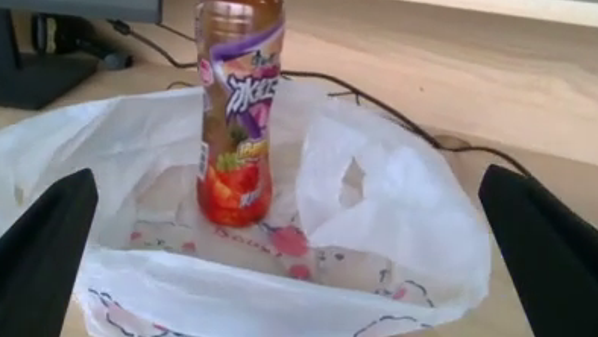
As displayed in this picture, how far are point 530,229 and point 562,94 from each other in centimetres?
52.2

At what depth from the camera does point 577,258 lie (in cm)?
9.2

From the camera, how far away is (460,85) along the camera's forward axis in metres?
0.600

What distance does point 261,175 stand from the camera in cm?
39.4

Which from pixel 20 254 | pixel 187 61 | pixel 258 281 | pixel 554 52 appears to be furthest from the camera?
pixel 187 61

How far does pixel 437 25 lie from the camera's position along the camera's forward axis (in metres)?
0.581

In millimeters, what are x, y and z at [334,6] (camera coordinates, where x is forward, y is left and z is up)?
(617, -41, 195)

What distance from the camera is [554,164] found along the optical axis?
1.855ft

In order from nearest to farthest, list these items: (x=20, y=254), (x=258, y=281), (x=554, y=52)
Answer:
(x=20, y=254) → (x=258, y=281) → (x=554, y=52)

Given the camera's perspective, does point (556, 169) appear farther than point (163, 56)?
No

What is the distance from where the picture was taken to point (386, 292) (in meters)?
0.309

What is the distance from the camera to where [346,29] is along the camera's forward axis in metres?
0.624

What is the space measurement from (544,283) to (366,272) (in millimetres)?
242

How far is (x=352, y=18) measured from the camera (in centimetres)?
61.5

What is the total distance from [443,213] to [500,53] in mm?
342

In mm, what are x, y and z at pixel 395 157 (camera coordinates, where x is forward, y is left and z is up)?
(317, -60, 7)

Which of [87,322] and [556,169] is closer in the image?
[87,322]

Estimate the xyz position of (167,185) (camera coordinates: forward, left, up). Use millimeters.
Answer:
(442, 120, -16)

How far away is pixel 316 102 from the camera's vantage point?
16.61 inches

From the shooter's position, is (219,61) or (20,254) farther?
(219,61)

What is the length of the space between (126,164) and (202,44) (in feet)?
0.445

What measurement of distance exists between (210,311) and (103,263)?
6.7 cm

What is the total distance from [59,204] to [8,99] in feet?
1.900
